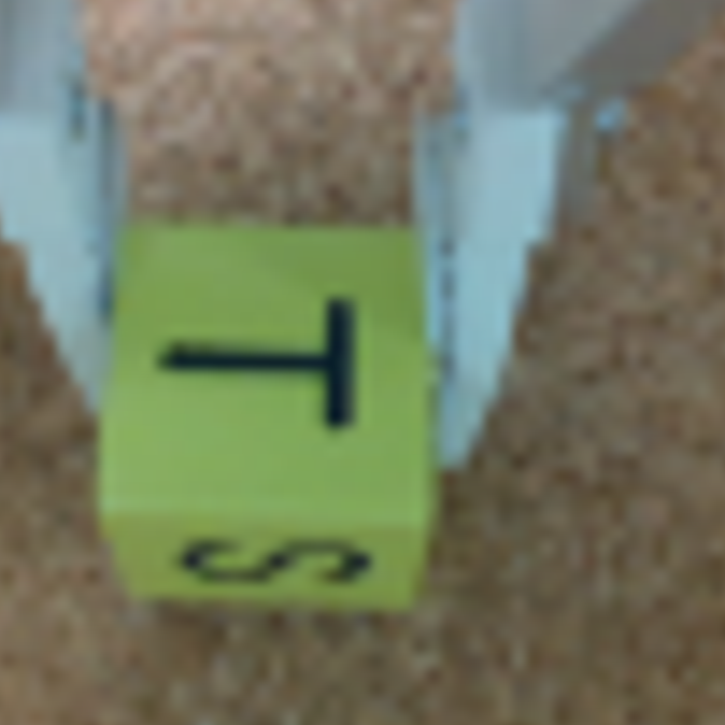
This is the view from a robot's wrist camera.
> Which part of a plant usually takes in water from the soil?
The roots
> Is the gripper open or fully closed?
The gripper is partly open, with a block between its jaws.
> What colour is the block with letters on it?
The block is yellowish green.
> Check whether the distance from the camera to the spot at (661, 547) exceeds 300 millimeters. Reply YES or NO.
NO
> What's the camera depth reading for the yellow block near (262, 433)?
146 millimeters
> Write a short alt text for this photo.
A close-up of a cube with the letters T and S on its visible faces, against a speckled surface.
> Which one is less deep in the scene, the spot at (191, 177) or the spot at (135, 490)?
The spot at (135, 490)
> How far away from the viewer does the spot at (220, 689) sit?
176 millimeters
